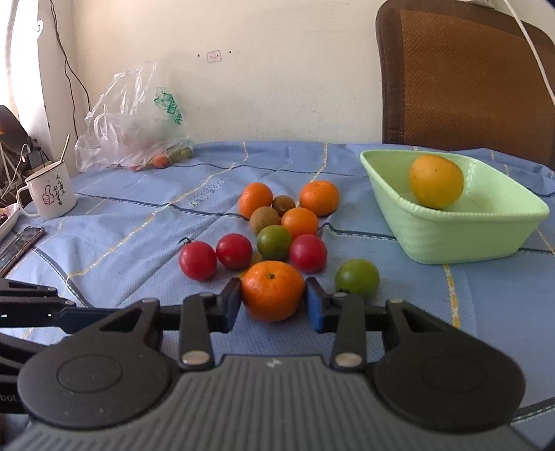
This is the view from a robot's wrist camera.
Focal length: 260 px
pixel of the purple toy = Not in frame.
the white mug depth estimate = 32 centimeters.
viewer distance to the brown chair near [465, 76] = 27 centimeters.
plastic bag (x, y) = [132, 128]
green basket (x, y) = [451, 239]
